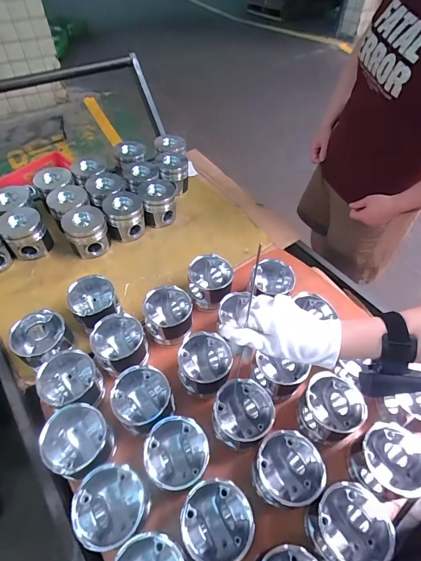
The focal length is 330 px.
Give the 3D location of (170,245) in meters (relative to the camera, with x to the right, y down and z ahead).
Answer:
(-0.103, -0.089, 0.842)

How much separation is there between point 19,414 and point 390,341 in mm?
589

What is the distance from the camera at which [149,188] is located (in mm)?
825

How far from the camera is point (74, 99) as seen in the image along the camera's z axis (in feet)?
7.383

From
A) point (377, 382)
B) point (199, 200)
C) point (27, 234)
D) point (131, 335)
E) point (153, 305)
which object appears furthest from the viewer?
point (199, 200)

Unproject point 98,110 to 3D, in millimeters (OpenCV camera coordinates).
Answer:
(-736, -1114, 2157)

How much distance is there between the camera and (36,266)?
77.8cm

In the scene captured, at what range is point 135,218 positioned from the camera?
0.797m

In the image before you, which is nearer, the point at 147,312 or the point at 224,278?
the point at 147,312

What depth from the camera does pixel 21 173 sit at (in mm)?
1758

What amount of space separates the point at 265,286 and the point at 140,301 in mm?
284

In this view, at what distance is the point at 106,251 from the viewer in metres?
0.797

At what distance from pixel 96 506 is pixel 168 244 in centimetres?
56.1

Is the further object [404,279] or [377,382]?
[404,279]

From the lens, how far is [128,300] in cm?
72.4

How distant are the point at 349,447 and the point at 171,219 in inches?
25.13

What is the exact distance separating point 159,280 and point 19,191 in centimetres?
41.0

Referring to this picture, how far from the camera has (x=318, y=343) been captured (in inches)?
15.59

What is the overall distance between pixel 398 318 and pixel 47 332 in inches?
22.68

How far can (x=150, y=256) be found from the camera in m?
0.805

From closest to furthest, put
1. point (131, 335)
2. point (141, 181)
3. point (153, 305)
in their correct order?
point (131, 335)
point (153, 305)
point (141, 181)

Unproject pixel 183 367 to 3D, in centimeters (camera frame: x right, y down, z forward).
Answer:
(-4.5, 14.6, 55.0)

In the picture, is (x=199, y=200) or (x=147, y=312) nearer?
(x=147, y=312)
